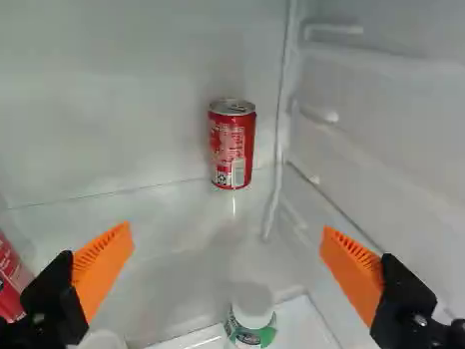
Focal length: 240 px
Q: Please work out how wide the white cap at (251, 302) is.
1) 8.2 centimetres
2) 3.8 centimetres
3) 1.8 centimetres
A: 2)
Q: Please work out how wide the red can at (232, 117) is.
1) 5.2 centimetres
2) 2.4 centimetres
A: 1)
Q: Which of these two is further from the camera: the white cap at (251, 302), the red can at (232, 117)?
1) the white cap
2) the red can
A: 2)
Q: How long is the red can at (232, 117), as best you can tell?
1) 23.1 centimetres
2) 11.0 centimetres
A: 2)
